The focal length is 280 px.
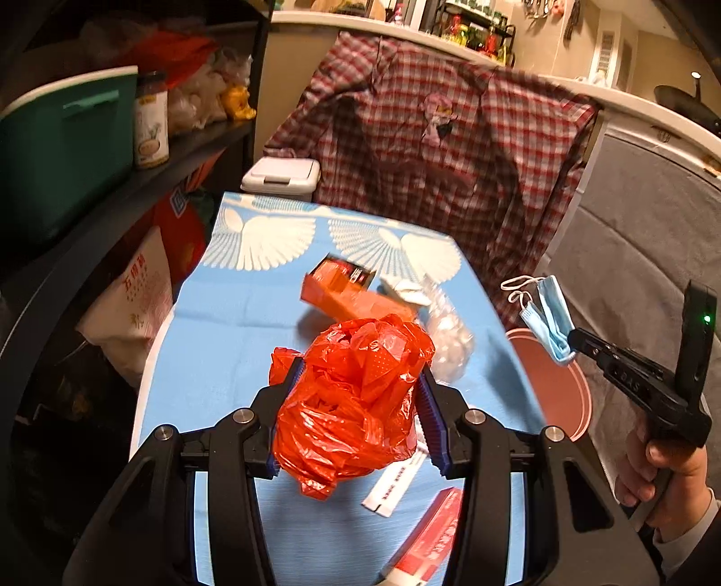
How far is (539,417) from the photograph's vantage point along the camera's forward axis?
0.279 m

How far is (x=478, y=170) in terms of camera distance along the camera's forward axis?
65.7 centimetres

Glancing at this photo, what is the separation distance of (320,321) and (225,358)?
0.128 meters

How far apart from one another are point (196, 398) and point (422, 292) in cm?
30.1

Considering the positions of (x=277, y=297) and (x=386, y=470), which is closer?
(x=386, y=470)

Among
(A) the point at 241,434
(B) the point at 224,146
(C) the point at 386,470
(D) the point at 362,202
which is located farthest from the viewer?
(D) the point at 362,202

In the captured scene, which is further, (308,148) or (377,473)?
(308,148)

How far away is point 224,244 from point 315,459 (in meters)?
0.430

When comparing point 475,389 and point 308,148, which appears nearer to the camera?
point 475,389

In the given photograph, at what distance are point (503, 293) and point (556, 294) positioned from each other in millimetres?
551

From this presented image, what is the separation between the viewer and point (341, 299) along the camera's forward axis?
26.8cm

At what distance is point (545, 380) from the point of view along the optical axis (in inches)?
19.41

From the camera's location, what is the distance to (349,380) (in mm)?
104

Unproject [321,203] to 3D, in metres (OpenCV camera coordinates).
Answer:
(-0.125, -0.285, 0.854)

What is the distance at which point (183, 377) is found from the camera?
242 mm

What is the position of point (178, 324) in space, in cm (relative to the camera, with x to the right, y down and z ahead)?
(-22.1, 3.9, 28.5)

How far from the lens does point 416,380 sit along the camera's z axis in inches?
4.12

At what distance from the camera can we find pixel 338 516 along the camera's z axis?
18.3 cm

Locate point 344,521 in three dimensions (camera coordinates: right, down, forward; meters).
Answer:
(-0.014, 0.198, 0.180)

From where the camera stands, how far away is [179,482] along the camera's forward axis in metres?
0.050

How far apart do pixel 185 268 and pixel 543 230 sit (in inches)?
34.33

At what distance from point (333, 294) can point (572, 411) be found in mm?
520

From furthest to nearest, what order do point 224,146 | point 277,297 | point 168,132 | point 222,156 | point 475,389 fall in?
point 222,156
point 224,146
point 168,132
point 277,297
point 475,389
